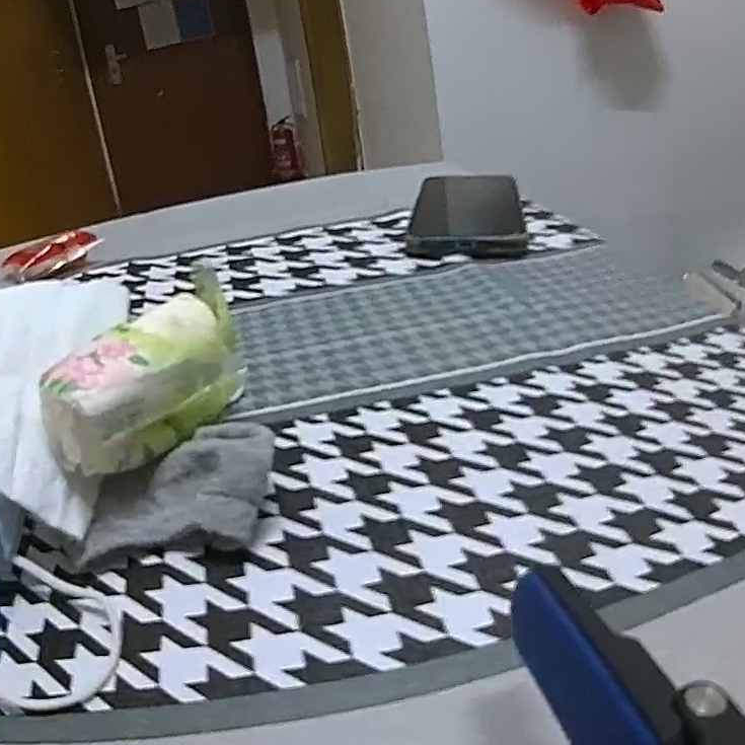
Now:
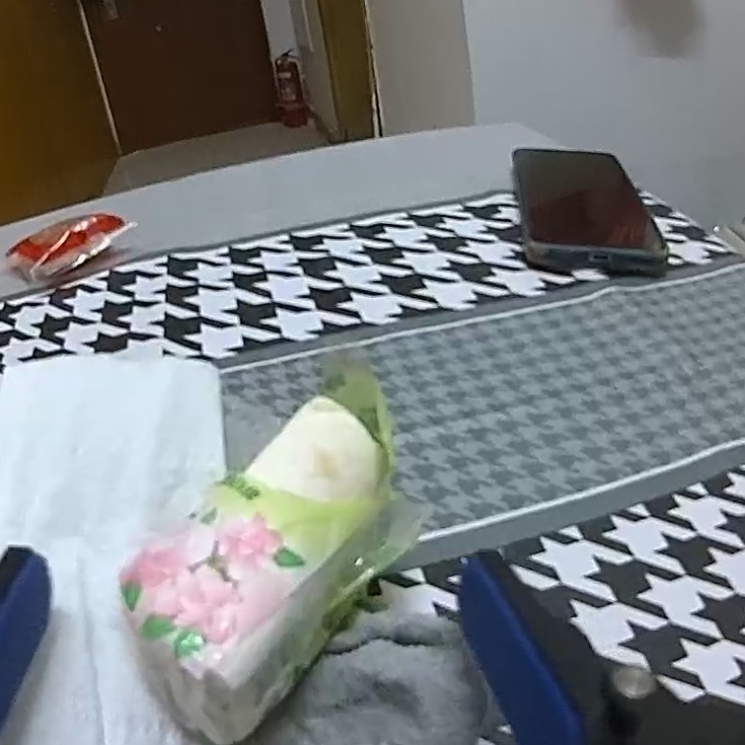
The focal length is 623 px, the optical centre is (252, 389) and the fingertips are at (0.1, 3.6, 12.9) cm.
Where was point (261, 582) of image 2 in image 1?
[118, 368]
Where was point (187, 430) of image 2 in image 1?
[99, 322]
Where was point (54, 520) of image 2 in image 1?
[5, 368]
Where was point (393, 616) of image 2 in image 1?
[220, 426]
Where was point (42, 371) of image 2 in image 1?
[7, 295]
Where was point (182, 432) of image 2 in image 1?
[96, 323]
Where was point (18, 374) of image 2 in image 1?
out of view
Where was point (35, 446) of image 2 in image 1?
out of view
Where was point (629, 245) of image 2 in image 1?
[493, 234]
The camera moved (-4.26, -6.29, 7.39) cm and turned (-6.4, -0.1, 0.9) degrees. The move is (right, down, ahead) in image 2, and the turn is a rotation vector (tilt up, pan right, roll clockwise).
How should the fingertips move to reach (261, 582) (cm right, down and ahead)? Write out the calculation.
Match in image 1: (118, 368)
Lens distortion: small
Without the rotation = (118, 368) rotated by (6.4, 0.1, -0.9) degrees = (117, 300)
Shift in y = 300 - 582 = -282 px
Pixels from centre = 300 - 389 = -89 px
Depth = (focal length · move down - pixels from centre · move ahead) / shift = (623 · (-6.29) - (-89) · 7.39) / (-282) = (-3918.67 - (-657.71)) / (-282) = -3260.96 / (-282) = 11.6 cm
Right of the camera = (x - centre x) · depth / focal length = (261 - 252) · 11.6 / 623 = 0.2 cm
Down from the camera = (y - centre y) · depth / focal length = (582 - 389) · 11.6 / 623 = 3.6 cm
From the fingertips = (right, down, depth) - fingertips = (0.2, 3.6, 11.6) - (0.1, 3.6, 12.9) = (0.1, 0.0, -1.3) cm
Would closing now pinch that exact spot? yes
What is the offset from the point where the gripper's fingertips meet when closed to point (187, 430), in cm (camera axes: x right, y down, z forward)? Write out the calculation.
Match in image 1: (99, 322)
Lens distortion: small
Without the rotation = (99, 322) rotated by (6.4, 0.1, -0.9) degrees = (96, 253)
Shift in y = 253 - 430 = -177 px
Pixels from centre = 253 - 389 = -136 px
Depth = (focal length · move down - pixels from centre · move ahead) / shift = (623 · (-6.29) - (-136) · 7.39) / (-177) = (-3918.67 - (-1005.04)) / (-177) = -2913.63 / (-177) = 16.5 cm
Right of the camera = (x - centre x) · depth / focal length = (187 - 252) · 16.5 / 623 = -1.7 cm
Down from the camera = (y - centre y) · depth / focal length = (430 - 389) · 16.5 / 623 = 1.1 cm
From the fingertips = (right, down, depth) - fingertips = (-1.7, 1.1, 16.5) - (0.1, 3.6, 12.9) = (-1.8, -2.5, 3.6) cm
Would closing now pinch that exact spot? no
